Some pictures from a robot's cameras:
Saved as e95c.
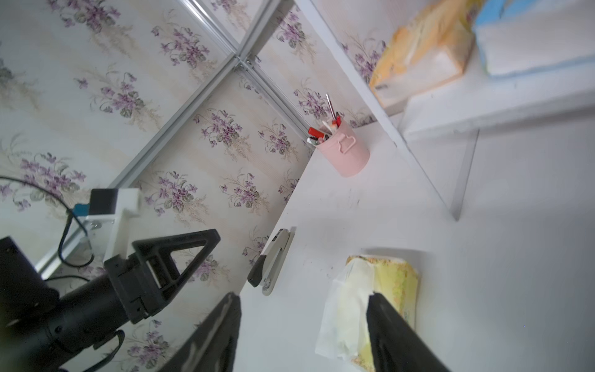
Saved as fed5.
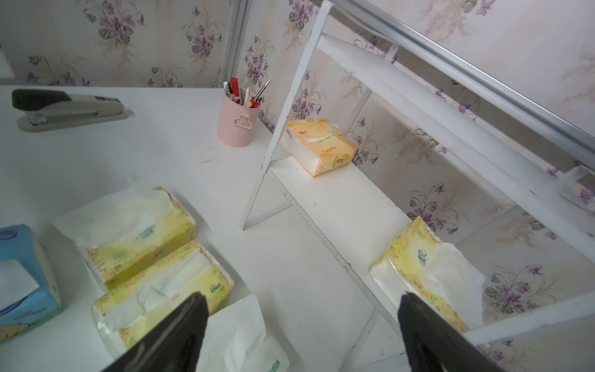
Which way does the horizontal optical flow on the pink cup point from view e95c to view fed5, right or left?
Left.
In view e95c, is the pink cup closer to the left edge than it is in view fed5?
No.
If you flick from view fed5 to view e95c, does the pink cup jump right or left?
Right.
